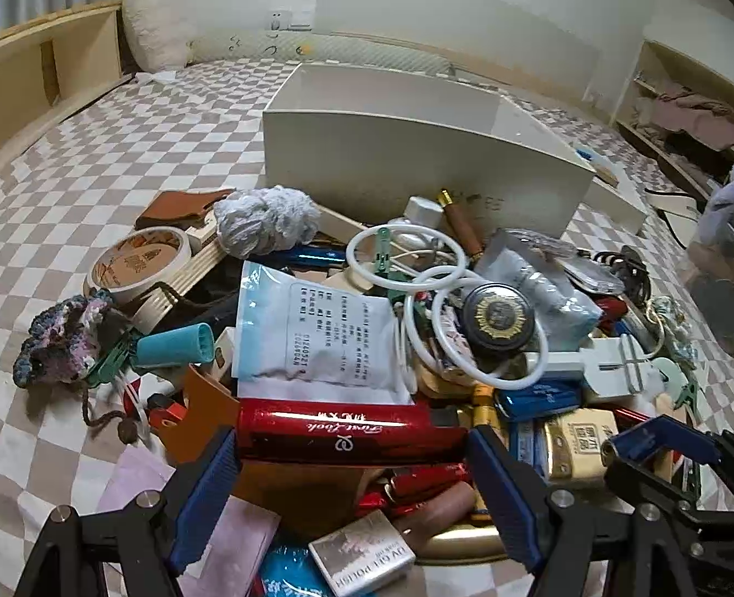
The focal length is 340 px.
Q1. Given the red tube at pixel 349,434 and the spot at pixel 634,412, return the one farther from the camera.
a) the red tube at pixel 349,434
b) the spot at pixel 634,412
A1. b

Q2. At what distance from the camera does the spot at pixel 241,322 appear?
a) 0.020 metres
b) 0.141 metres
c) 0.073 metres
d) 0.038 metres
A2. b

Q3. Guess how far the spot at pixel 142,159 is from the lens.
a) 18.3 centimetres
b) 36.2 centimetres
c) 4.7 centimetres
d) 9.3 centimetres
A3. b

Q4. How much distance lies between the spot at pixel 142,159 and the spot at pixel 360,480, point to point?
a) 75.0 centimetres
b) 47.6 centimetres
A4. b

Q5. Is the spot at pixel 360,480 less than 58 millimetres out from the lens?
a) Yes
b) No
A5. b

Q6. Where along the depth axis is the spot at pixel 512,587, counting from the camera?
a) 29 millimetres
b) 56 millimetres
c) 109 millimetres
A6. c

